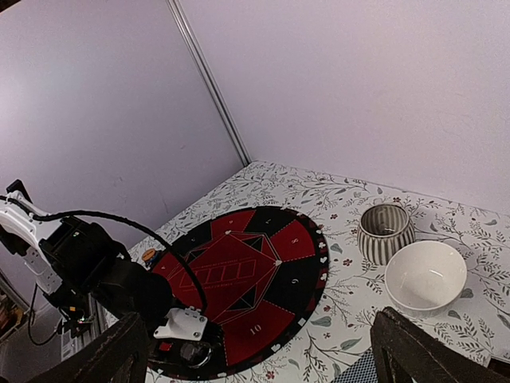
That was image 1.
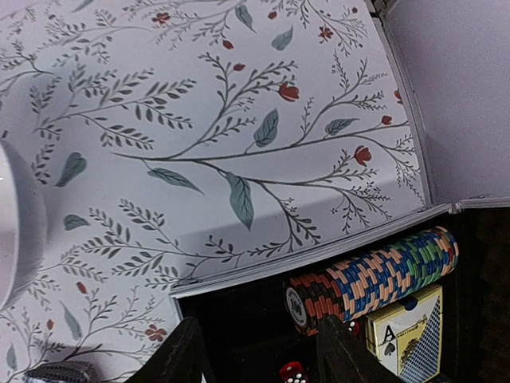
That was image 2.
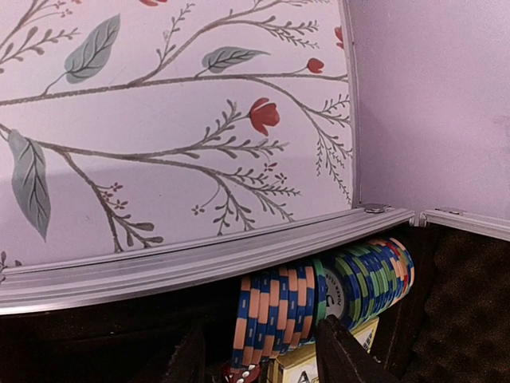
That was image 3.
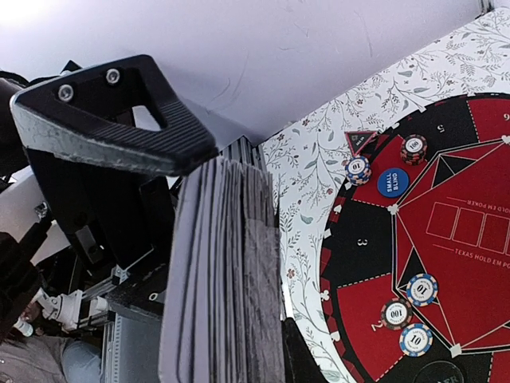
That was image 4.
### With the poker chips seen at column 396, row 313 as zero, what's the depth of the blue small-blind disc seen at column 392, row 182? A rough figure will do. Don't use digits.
Ninety millimetres.

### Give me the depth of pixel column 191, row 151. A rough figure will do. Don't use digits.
Sixty-five millimetres.

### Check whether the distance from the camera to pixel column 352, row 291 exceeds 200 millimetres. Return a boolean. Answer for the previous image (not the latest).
False

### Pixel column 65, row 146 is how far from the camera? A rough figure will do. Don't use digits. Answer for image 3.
Seventy-nine millimetres.

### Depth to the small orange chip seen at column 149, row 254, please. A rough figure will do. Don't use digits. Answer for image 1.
Seven hundred thirty-four millimetres.

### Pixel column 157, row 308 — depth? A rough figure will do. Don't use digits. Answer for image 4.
One hundred twenty-eight millimetres.

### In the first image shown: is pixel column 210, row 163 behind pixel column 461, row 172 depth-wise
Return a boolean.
True

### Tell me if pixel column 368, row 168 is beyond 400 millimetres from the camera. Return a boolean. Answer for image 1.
True

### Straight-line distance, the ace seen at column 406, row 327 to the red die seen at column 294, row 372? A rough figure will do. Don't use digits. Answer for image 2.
Eighty-six millimetres.

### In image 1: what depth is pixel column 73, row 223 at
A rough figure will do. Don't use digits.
Two hundred eighty-six millimetres.

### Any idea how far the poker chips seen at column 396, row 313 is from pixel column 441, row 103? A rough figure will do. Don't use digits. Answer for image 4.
Three hundred thirty-five millimetres.

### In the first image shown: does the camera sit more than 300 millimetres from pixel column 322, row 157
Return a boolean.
True

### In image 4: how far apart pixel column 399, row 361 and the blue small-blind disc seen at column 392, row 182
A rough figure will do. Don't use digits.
Two hundred forty-three millimetres.

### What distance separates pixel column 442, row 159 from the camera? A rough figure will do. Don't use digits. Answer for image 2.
Two hundred forty-seven millimetres.

